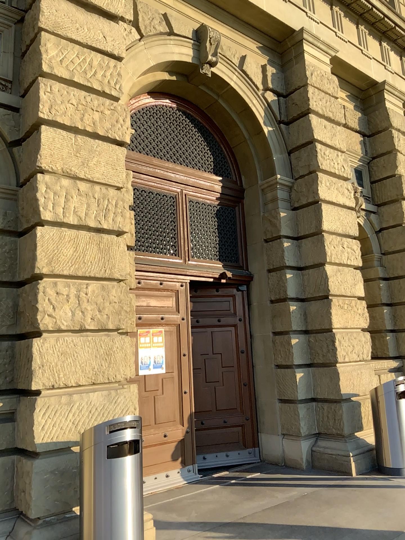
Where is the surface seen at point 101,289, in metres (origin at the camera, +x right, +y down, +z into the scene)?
(-0.99, 0.24, 4.43)

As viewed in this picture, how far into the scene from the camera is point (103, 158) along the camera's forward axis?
474 centimetres

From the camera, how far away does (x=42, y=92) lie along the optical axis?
436cm

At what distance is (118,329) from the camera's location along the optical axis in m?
4.46

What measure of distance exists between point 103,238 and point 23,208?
36.2 inches

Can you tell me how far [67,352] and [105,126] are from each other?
94.2 inches

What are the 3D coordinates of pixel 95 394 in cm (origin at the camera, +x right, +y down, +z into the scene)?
(-99, 121, 418)

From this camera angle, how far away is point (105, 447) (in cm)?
344

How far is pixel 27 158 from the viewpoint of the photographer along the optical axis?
185 inches

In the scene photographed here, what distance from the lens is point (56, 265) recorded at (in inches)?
163

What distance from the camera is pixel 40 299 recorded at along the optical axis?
4.02 metres

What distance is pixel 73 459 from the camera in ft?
12.8

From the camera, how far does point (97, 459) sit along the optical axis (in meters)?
3.43

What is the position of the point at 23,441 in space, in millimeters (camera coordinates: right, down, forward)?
(-1572, 1557, 3955)
